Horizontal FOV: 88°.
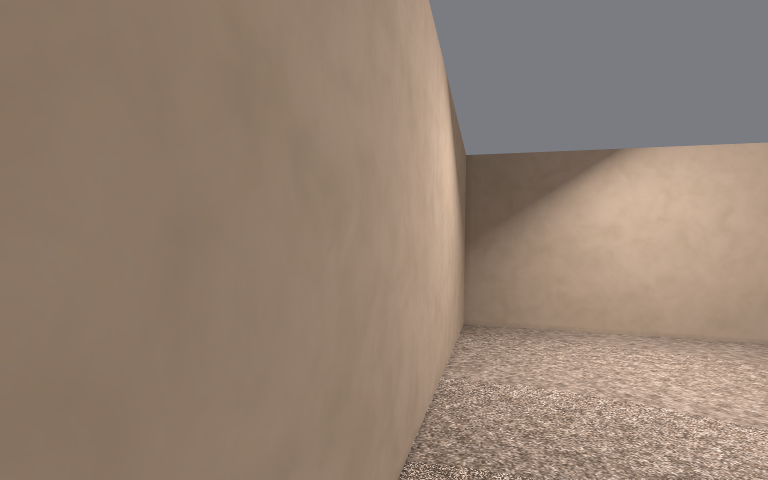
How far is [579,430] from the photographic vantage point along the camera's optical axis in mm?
2193

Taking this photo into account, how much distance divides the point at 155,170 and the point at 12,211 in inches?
5.86

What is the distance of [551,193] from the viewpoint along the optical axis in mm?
5430

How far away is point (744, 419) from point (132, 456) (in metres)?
3.242

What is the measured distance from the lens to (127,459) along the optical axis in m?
0.418

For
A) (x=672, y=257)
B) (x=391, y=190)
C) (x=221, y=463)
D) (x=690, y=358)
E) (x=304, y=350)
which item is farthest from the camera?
(x=672, y=257)

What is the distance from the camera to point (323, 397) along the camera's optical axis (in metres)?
0.910

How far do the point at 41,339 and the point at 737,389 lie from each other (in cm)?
406.1

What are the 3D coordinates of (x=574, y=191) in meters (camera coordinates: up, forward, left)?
(0.647, 5.357, -2.541)

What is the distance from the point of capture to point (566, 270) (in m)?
5.338

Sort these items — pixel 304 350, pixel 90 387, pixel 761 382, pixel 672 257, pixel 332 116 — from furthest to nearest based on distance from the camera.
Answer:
1. pixel 672 257
2. pixel 761 382
3. pixel 332 116
4. pixel 304 350
5. pixel 90 387

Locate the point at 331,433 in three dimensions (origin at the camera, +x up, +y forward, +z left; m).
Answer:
(-0.462, 0.959, 0.125)

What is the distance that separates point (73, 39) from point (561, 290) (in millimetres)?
5704

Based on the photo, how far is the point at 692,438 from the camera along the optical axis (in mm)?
2126

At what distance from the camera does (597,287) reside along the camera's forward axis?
523.3cm

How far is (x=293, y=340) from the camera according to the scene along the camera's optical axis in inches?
30.24

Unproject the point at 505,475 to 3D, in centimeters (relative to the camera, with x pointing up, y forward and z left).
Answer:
(-100.8, 171.9, -52.0)

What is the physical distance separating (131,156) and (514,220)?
5522 mm

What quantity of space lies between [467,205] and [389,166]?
4405mm

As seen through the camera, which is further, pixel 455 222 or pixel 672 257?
pixel 672 257

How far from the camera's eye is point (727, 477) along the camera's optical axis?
174.5cm

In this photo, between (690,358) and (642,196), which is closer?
(690,358)

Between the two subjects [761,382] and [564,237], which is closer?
[761,382]
